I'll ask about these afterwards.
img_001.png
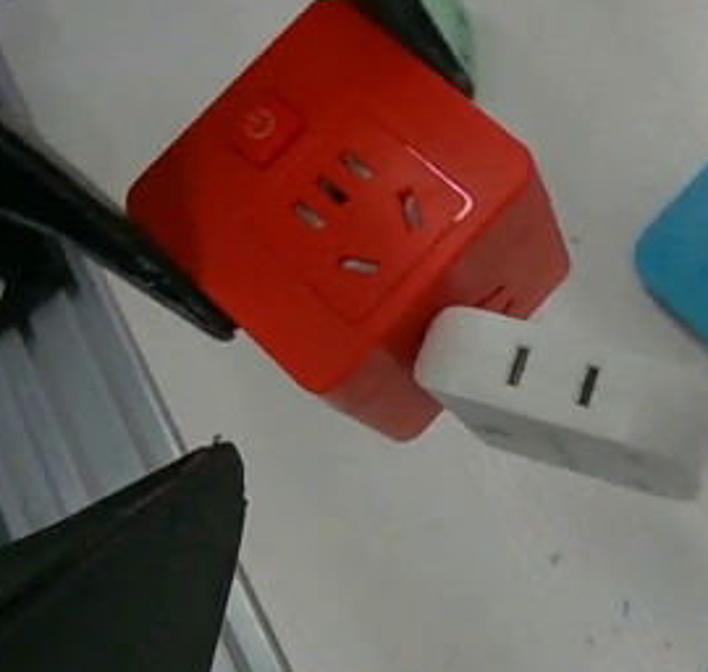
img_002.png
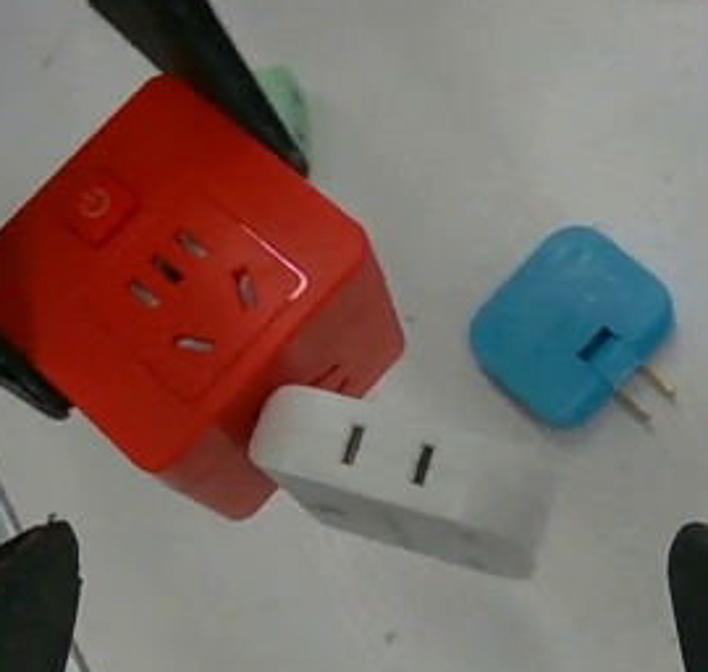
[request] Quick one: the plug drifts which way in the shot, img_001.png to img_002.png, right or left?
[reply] left
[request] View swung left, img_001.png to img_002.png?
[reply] no
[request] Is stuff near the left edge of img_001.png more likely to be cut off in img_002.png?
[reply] yes
